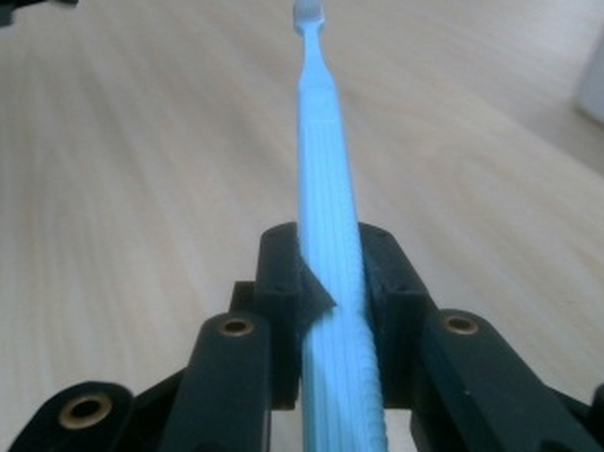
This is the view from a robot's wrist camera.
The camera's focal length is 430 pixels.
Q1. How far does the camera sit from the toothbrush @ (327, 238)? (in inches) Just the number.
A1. 3.6

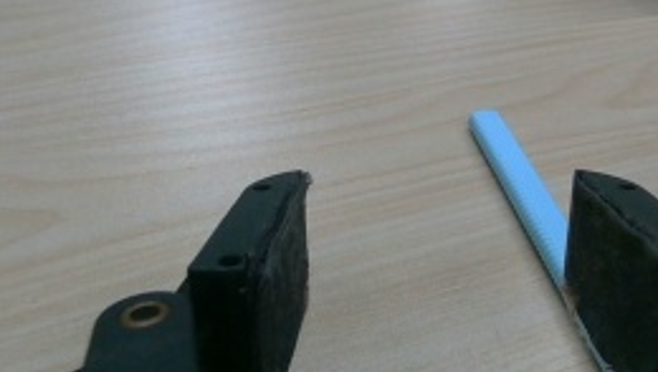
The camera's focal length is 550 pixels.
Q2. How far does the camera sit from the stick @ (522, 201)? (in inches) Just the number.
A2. 6.4

